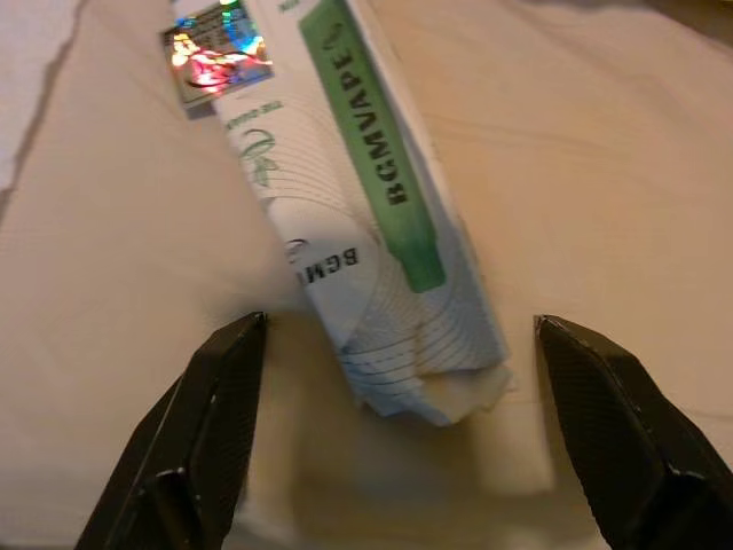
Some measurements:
The surface at (608, 442) and the surface at (332, 193) differ in depth, and the closer of them is the surface at (608, 442).
The depth at the white-and-green box at (343, 206) is 102 millimetres.
The distance between the lens and the surface at (323, 25) is 114 millimetres.
Going straight from the surface at (323, 25) to the white-and-green box at (343, 206) covers 48 millimetres.
In terms of distance to the camera, between the surface at (690, 77) and the surface at (132, 473) the larger belongs to the surface at (690, 77).
The surface at (708, 368) lies at a distance from the surface at (554, 268) of about 42 millimetres.
